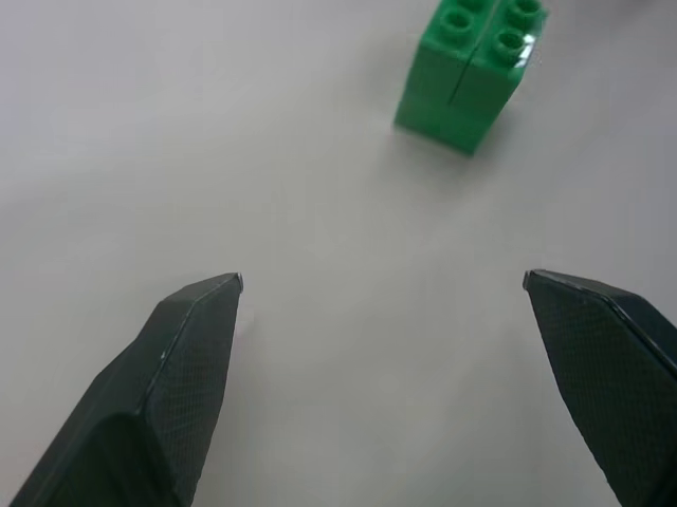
the spot at (378, 154) depth estimate (meters):
0.146
the spot at (345, 190) depth estimate (meters):
0.140
the spot at (186, 440) depth estimate (meters):
0.068
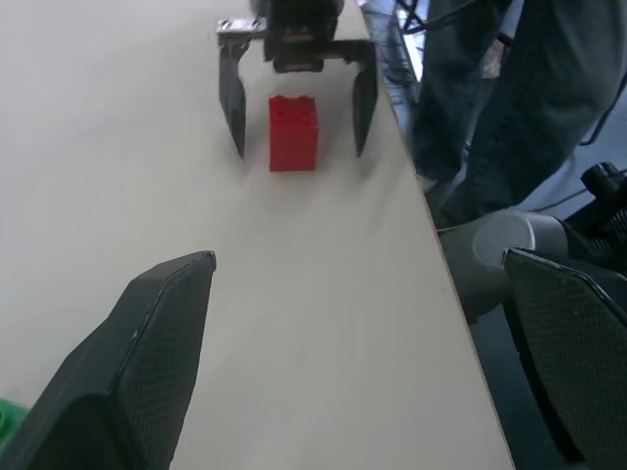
the spot at (288, 167) depth estimate (meters):
0.296
the spot at (282, 164) depth estimate (meters):
0.294
the spot at (179, 318) depth estimate (meters):
0.077
